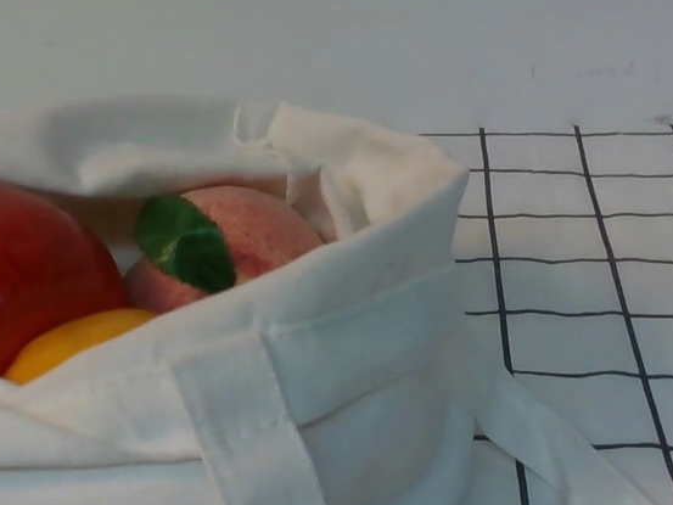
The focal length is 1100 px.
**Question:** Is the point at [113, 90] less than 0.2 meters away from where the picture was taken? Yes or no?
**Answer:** no

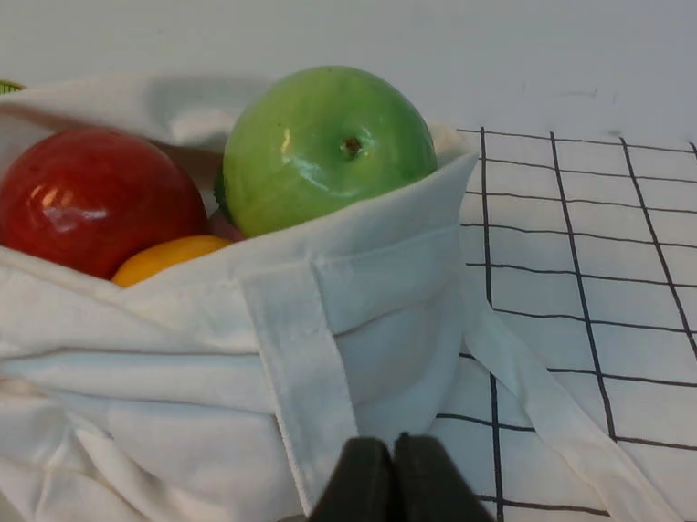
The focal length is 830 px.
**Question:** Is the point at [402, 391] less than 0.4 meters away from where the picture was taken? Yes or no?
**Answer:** yes

